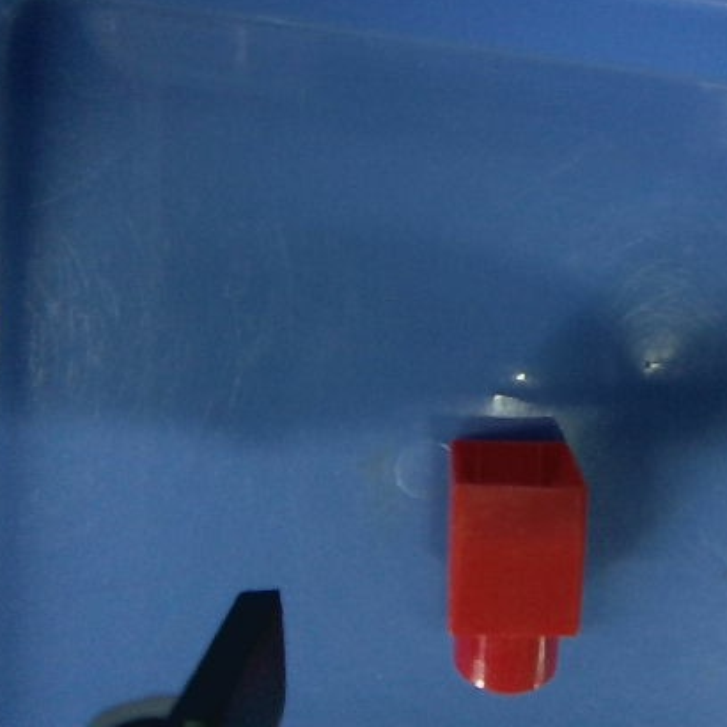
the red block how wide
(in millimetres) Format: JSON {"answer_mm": 31}
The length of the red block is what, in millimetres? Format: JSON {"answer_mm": 61}
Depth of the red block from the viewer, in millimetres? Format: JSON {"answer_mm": 189}
